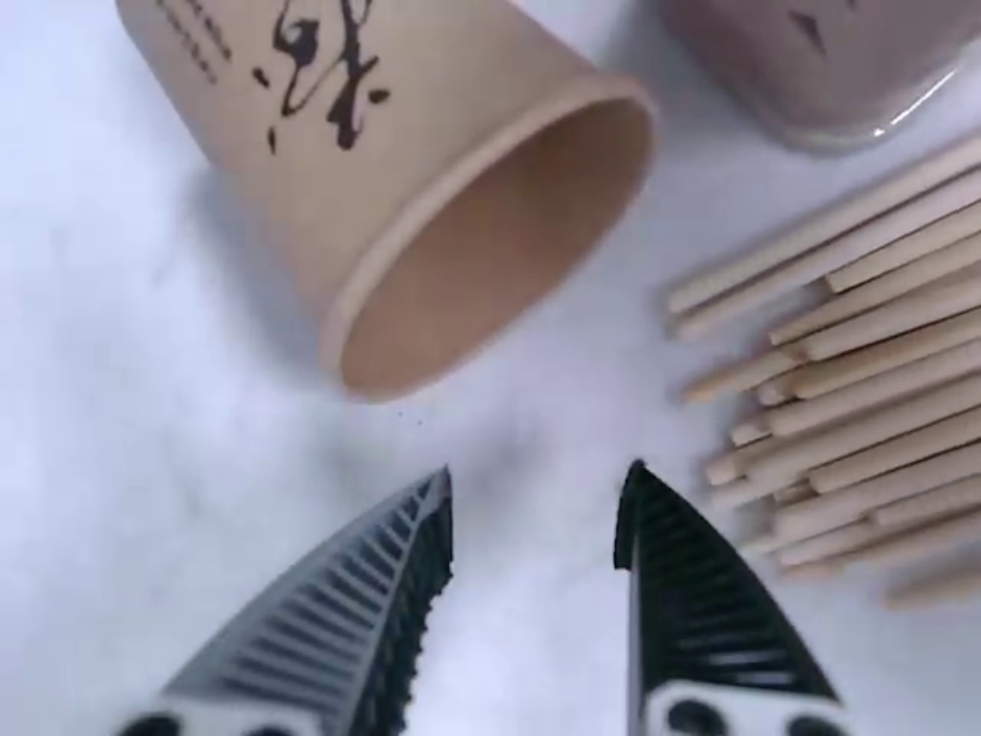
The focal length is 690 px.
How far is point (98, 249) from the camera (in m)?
0.18
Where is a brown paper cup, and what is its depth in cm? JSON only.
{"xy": [445, 200], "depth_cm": 8.8}
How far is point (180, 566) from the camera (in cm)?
17.8
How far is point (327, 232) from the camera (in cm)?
9.7
